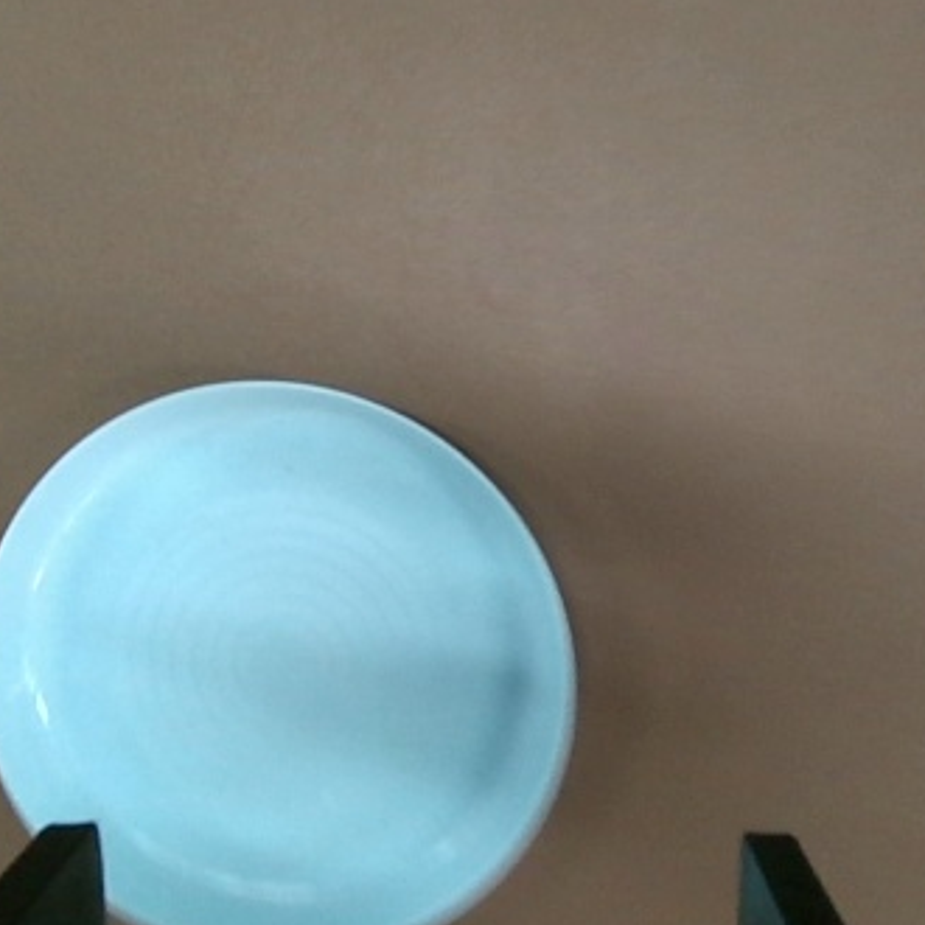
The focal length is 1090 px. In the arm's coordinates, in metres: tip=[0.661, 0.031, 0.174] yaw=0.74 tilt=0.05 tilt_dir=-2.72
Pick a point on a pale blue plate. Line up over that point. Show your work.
Pale blue plate: at (276, 634)
Where the gripper would land: (491, 603)
Offset right in the image ≈ -0.068 m
Offset up in the image ≈ -0.011 m
Image right, in the arm's axes = (cos(yaw), sin(yaw)) = (cos(0.74), sin(0.74)) = (0.738, 0.674)
Image up, in the arm's axes = (-sin(yaw), cos(yaw)) = (-0.674, 0.738)
Move = offset right · image right + offset up · image up = -0.068 · (0.738, 0.674) + (-0.011) · (-0.674, 0.738) = (-0.043, -0.054) m
Goal = tip + move = (0.661, 0.031) + (-0.043, -0.054) = (0.618, -0.023) m
Length of the move = √((-0.043)² + (-0.054)²) = 0.069 m
Lined up to begin with (within 0.02 m)? 0.069 ≥ 0.02, so no
